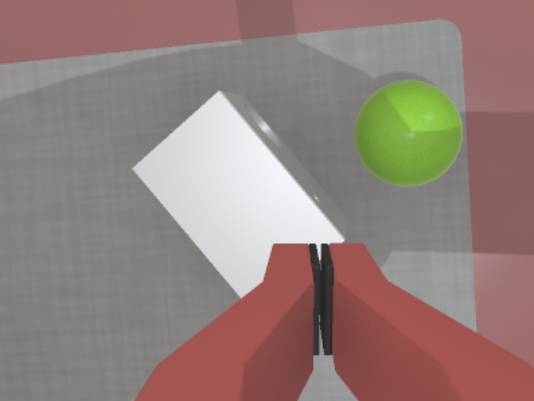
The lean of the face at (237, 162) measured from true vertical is 90°.
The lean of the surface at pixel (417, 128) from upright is 81°.
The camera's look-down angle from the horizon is 79°.
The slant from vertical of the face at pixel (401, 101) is 51°.
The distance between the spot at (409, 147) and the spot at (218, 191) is 68mm.
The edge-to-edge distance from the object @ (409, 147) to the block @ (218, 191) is 20mm.
